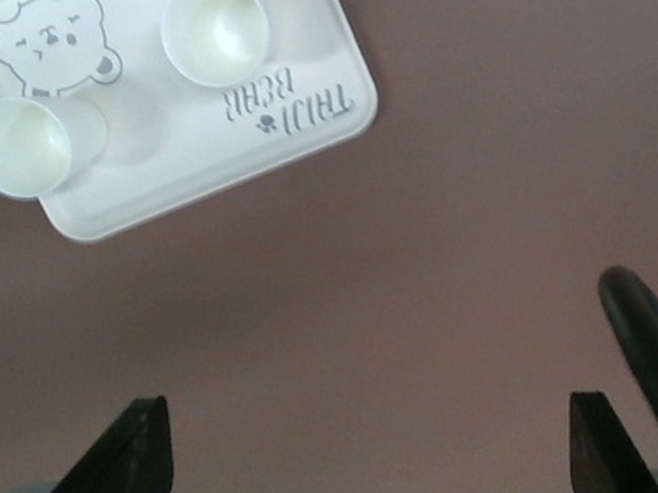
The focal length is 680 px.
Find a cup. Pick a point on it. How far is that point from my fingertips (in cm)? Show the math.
Where the fingertips would meet: pixel (369, 403), depth ≈ 16.4 cm
Cup: pixel (30, 144), depth ≈ 51.2 cm
Forward = object depth - fingertip depth = 51.2 - 16.4 = 34.8 cm
Right of the fingertips ≈ -28.1 cm
Down from the fingertips ≈ -6.9 cm
Distance = sqrt(forward^2 + right^2 + down^2) = sqrt(34.8^2 + (-28.1)^2 + (-6.9)^2) = 45.3 cm
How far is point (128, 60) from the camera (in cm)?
55.9
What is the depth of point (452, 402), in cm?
61.0
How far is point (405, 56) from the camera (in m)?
0.549
